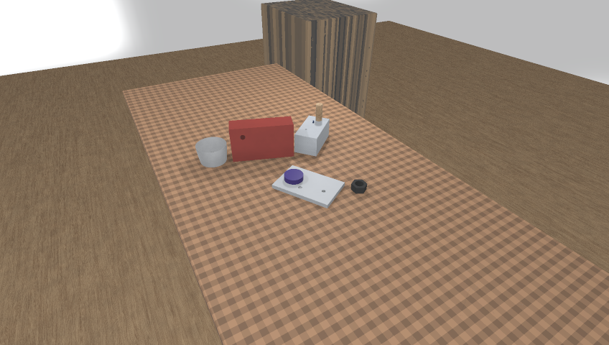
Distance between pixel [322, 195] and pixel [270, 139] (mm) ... 211
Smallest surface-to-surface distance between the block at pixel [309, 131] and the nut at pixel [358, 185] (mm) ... 150
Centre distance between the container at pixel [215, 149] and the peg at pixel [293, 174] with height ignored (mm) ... 230
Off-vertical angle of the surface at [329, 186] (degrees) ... 90
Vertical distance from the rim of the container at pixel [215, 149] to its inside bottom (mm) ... 42
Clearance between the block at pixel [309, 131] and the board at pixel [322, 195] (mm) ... 73
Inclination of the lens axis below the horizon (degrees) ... 36
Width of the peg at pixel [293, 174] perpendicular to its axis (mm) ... 46
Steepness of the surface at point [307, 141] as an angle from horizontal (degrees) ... 90
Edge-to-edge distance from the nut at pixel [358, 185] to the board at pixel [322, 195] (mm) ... 18
